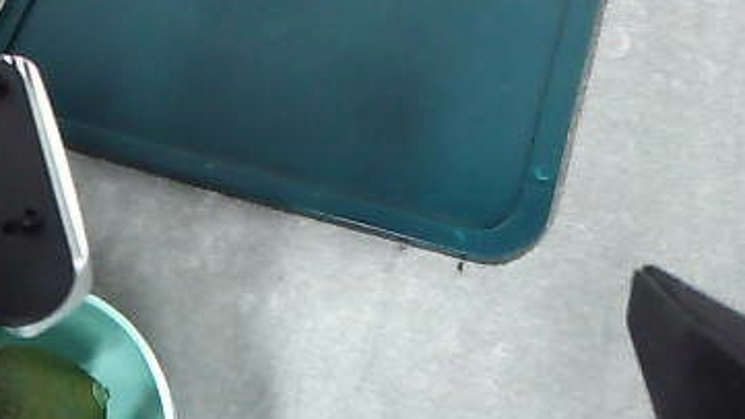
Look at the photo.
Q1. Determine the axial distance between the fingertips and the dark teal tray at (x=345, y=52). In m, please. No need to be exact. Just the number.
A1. 0.28

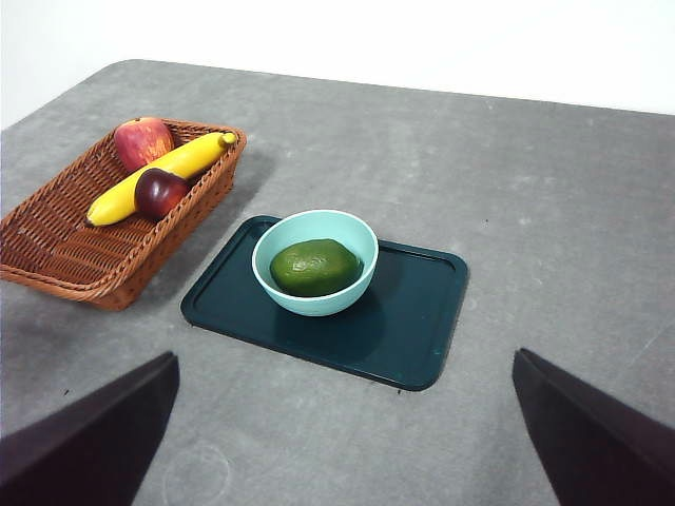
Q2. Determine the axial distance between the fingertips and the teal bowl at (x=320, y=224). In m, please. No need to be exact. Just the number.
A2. 0.37

